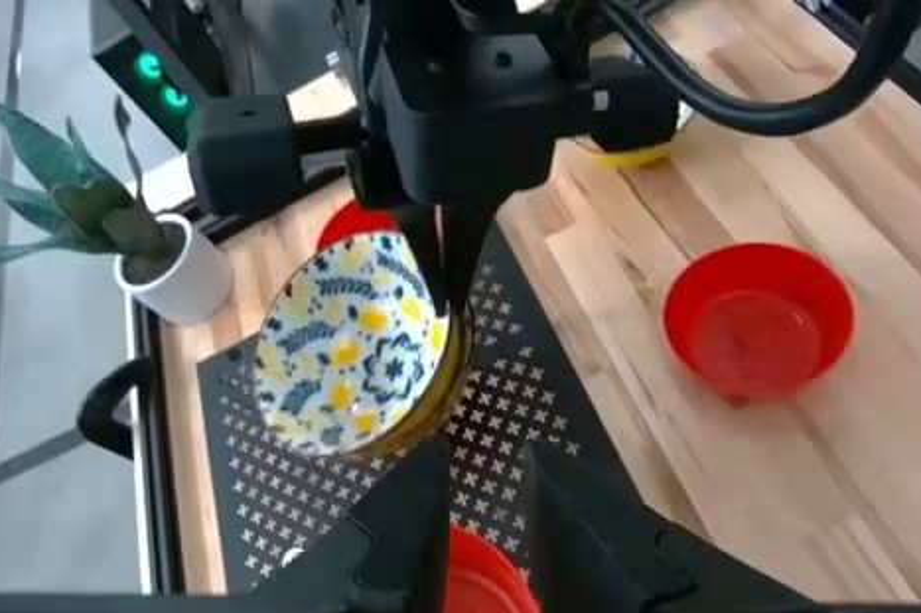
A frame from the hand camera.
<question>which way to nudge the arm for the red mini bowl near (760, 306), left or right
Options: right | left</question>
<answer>right</answer>
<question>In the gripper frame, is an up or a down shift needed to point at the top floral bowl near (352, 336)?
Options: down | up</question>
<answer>down</answer>
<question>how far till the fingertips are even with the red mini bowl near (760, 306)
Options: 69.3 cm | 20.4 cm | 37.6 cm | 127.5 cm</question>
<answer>37.6 cm</answer>
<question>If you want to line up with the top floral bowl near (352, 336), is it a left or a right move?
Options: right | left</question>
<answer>left</answer>
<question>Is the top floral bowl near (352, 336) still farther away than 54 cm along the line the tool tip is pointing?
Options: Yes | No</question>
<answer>No</answer>
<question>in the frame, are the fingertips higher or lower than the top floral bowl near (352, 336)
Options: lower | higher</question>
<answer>lower</answer>
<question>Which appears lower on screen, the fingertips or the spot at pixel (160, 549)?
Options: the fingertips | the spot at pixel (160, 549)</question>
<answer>the spot at pixel (160, 549)</answer>
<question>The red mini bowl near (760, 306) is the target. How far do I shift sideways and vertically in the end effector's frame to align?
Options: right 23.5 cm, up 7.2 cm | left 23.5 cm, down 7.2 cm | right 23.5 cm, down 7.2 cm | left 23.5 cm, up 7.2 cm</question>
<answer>right 23.5 cm, down 7.2 cm</answer>
